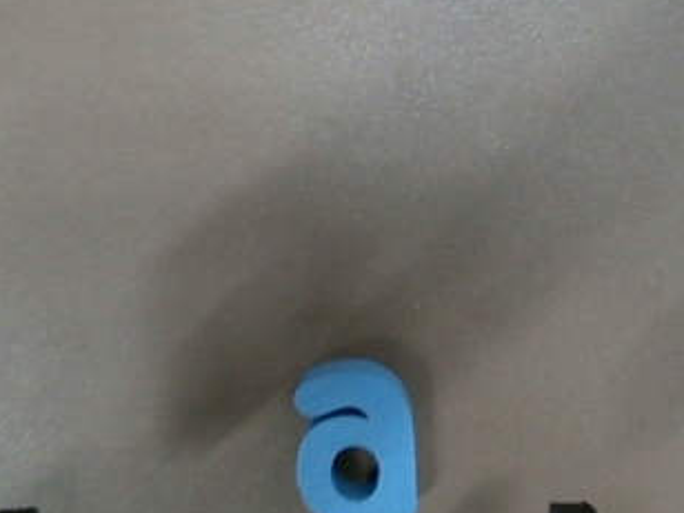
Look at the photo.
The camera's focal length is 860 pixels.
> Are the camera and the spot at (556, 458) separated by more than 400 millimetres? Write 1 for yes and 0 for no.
0
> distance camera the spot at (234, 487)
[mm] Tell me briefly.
The spot at (234, 487) is at a depth of 183 millimetres.
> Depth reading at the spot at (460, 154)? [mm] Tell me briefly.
Seen from the camera, the spot at (460, 154) lies at a depth of 169 millimetres.
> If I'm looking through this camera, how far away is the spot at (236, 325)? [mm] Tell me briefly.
The camera sees the spot at (236, 325) at a depth of 177 millimetres.
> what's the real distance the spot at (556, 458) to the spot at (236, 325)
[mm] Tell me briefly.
distance from the spot at (556, 458) to the spot at (236, 325) is roughly 72 millimetres
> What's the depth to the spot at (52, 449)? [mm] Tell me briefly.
In camera coordinates, the spot at (52, 449) has a depth of 182 millimetres.
